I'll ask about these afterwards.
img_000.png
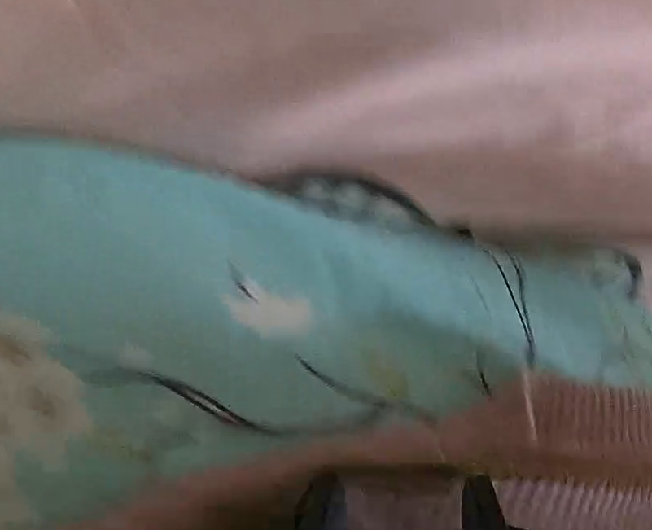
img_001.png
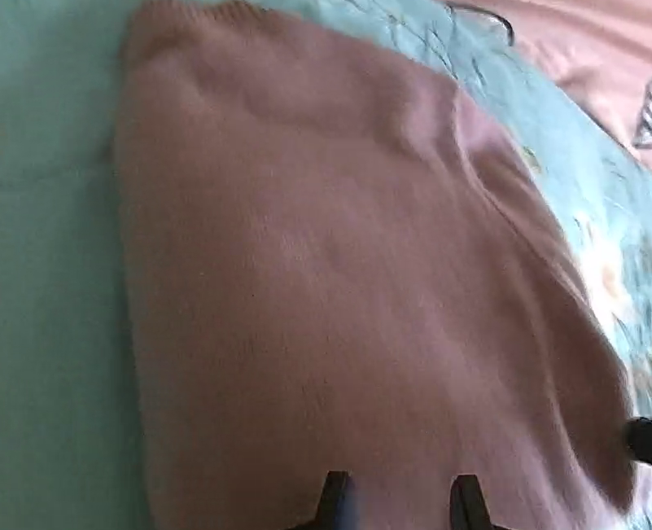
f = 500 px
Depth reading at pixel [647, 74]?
Pixel [647, 74] lies at roughly 0.459 metres from the camera.

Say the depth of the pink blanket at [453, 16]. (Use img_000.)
The range from the camera to the pink blanket at [453, 16] is 0.149 metres.

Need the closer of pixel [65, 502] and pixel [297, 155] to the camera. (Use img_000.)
Between pixel [65, 502] and pixel [297, 155], the one more in the foreground is pixel [65, 502].

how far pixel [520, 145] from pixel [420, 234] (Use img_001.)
The 3D distance between pixel [520, 145] and pixel [420, 234] comes to 0.216 metres.

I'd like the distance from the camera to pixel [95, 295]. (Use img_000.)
As far as I can tell, pixel [95, 295] is 0.156 metres from the camera.

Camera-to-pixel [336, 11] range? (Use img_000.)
Pixel [336, 11] lies at roughly 0.161 metres from the camera.

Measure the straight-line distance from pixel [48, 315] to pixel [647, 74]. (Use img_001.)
The 3D distance between pixel [48, 315] and pixel [647, 74] comes to 0.596 metres.

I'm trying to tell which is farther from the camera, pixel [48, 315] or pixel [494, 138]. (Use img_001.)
Of pixel [48, 315] and pixel [494, 138], the one with the larger depth is pixel [494, 138].

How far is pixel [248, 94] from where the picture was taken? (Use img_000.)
In camera coordinates, pixel [248, 94] has a depth of 0.193 metres.

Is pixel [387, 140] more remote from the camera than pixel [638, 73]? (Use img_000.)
Yes.

